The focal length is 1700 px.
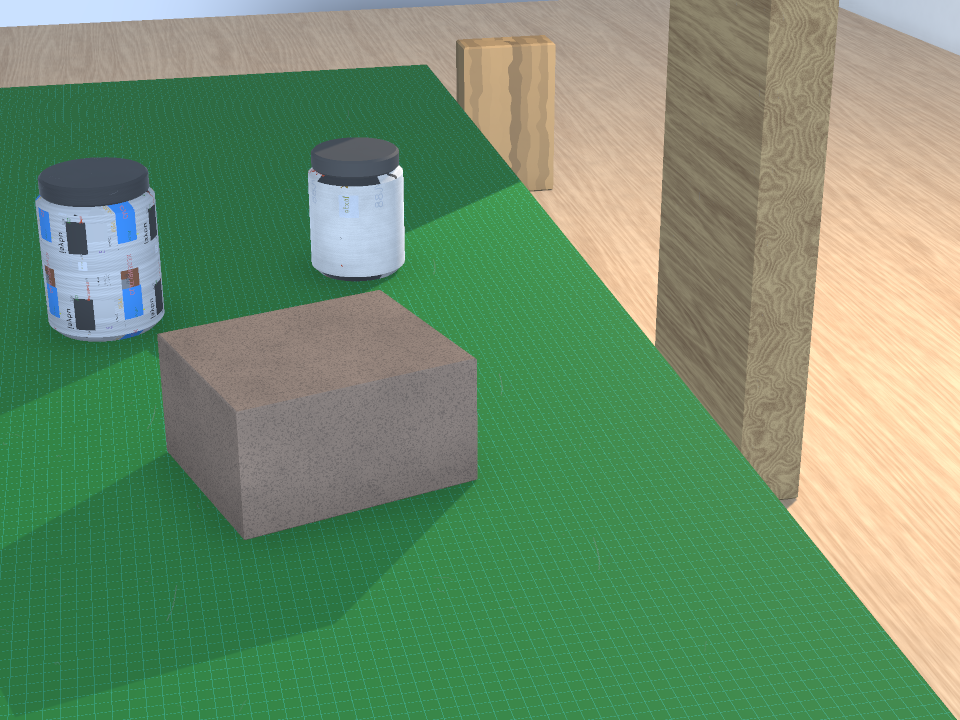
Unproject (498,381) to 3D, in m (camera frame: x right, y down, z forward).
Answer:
(0.013, 0.016, 1.237)

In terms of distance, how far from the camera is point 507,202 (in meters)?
1.61

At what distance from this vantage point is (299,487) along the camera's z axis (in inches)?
40.53

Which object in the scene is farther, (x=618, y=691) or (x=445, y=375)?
(x=445, y=375)

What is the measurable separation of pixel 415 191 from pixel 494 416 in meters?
0.51

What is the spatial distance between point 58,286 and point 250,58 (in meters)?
3.84

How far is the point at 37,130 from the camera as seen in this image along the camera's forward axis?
184.5 centimetres

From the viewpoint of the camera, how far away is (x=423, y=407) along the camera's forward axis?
41.50 inches

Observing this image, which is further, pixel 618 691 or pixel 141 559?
pixel 141 559

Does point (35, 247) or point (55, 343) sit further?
point (35, 247)

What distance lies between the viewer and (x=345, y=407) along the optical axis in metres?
1.03

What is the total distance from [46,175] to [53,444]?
0.24 metres

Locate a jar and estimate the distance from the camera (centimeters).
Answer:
(356, 209), 139.2 centimeters

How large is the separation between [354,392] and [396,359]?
46 mm

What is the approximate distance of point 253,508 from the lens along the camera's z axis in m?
1.02

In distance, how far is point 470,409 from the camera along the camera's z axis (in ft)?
3.52

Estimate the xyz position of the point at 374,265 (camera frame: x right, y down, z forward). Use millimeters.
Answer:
(-88, -79, 1415)

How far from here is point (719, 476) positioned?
3.608 feet
